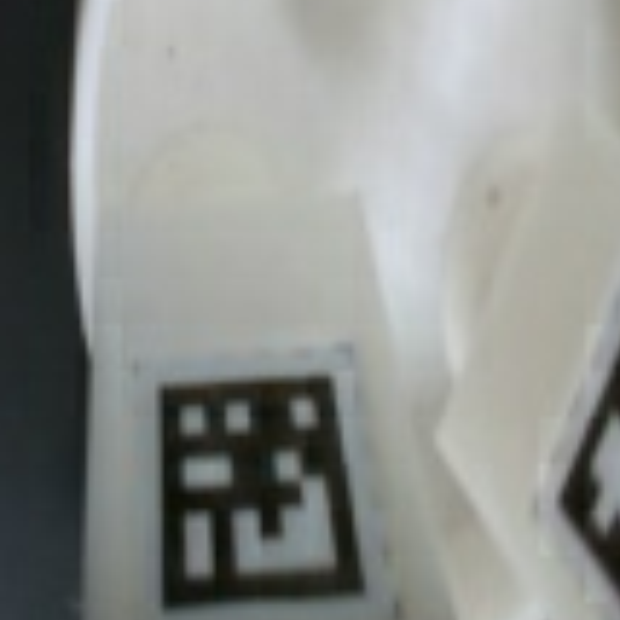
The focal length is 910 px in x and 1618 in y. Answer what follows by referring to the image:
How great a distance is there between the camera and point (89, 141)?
0.471 ft

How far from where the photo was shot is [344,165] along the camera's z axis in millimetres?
159

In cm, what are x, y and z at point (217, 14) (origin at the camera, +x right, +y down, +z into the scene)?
(-1.5, -2.7, 14.9)

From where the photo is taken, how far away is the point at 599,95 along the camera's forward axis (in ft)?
0.534

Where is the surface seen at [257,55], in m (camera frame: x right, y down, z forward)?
(-0.009, -0.024, 0.152)

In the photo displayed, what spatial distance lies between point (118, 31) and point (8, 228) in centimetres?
2.8

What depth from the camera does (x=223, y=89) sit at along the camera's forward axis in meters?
0.152

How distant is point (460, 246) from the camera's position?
0.166 meters

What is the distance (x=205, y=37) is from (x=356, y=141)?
0.028 metres

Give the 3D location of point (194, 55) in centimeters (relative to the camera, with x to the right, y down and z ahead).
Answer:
(-1.9, -2.4, 15.0)

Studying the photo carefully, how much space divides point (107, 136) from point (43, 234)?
0.054ft

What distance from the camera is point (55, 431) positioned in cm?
16.3

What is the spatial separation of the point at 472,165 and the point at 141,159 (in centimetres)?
5.8

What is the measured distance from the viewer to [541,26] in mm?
160

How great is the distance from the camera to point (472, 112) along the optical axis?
6.36 inches

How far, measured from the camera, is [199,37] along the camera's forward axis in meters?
0.149

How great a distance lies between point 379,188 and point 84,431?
0.059 m
